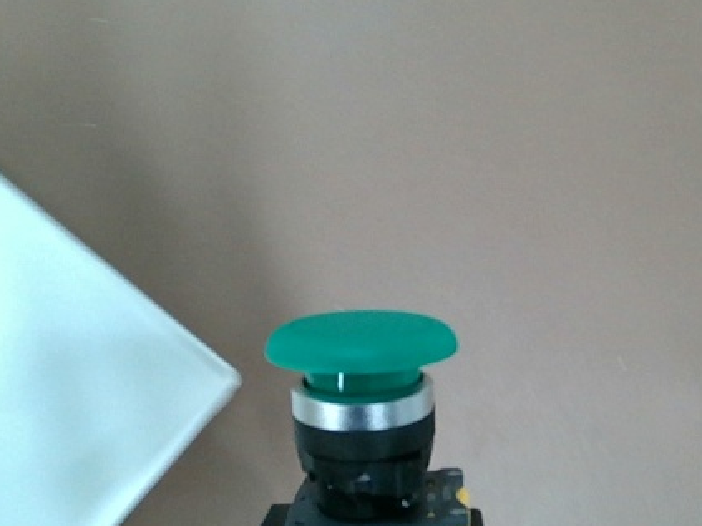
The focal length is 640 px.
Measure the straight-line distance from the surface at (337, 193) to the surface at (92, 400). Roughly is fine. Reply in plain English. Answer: I get 17 centimetres.
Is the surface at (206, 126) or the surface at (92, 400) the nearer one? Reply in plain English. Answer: The surface at (92, 400) sits closer.
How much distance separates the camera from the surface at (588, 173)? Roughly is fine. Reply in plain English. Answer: Around 37 centimetres.
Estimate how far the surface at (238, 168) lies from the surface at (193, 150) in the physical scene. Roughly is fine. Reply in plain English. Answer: They're about 3 centimetres apart.
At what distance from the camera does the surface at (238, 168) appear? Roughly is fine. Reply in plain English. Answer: The camera is 37 centimetres from the surface at (238, 168).
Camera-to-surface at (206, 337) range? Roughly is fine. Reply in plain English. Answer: I'd estimate 36 centimetres.
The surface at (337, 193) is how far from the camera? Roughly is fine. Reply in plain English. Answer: About 37 centimetres from the camera.
